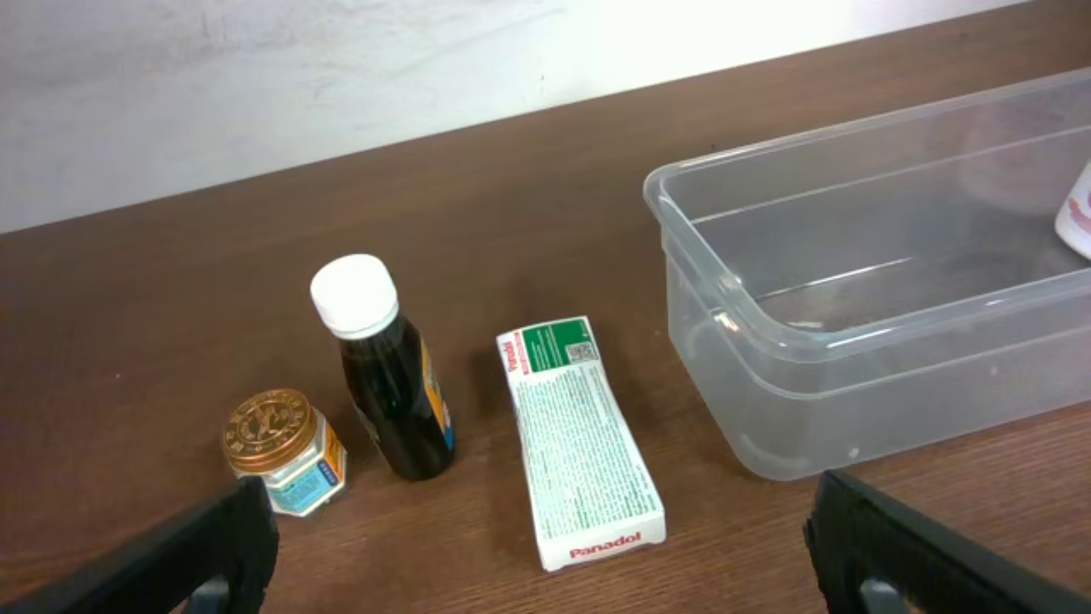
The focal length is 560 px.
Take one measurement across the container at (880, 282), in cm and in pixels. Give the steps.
Real size ≈ 15.6 cm
Opposite edges: (861, 122), (935, 441)
Size in pixels = √((935 − 861)² + (441 − 122)²) = 327 px
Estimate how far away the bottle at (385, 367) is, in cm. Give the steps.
Real size ≈ 3.5 cm
Opposite edges: (348, 383), (427, 351)
Size in pixels = √((427 − 348)² + (383 − 351)²) = 85 px
Depth = focal length × real size ÷ size in pixels = 560 × 3.5 ÷ 85 = 23.1 cm
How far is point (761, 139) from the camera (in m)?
0.493
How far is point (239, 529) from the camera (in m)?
0.084
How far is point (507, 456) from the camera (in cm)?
27.6
